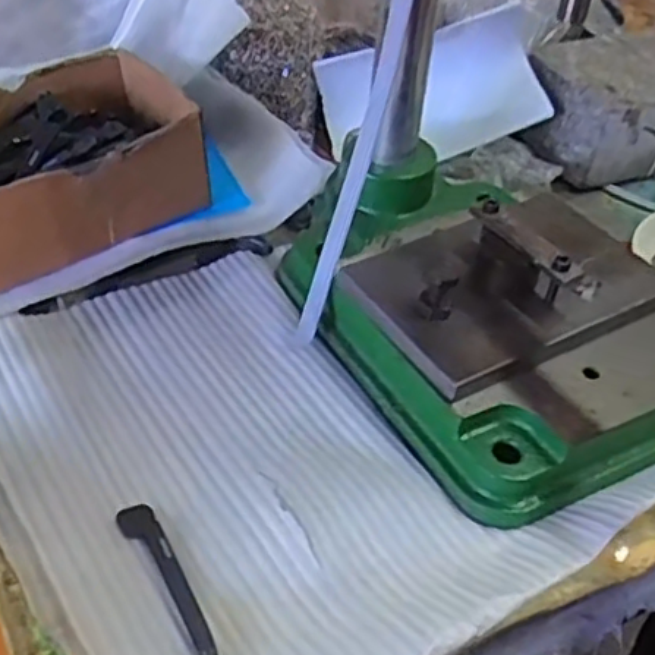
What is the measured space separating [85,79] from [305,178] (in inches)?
6.43

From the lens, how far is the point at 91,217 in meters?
0.481

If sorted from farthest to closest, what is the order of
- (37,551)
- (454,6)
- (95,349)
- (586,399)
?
(454,6), (95,349), (586,399), (37,551)

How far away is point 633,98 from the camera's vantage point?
554 mm

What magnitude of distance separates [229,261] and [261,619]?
0.229 meters

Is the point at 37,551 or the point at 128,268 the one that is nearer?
the point at 37,551

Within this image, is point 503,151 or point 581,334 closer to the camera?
point 581,334

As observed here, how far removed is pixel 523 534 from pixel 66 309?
0.273m

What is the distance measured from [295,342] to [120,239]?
0.424 feet

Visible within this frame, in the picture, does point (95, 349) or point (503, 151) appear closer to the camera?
point (95, 349)

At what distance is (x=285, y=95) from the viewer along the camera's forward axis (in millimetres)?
565

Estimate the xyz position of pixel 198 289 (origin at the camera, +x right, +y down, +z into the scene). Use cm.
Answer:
(-7.6, -2.3, 49.4)

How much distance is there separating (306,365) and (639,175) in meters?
0.292

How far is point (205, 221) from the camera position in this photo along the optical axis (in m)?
0.525

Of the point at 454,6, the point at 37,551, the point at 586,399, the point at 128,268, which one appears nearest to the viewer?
the point at 37,551

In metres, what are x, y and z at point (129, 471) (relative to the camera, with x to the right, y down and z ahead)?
(-0.097, 0.070, 0.404)

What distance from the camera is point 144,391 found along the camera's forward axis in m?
0.441

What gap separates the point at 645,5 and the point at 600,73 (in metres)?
0.262

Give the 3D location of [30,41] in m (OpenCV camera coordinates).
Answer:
(-0.197, -0.190, 0.549)

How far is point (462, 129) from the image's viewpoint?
591 mm

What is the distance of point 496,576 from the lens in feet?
1.200

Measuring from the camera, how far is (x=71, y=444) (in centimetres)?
41.0

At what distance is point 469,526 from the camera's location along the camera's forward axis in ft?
1.286
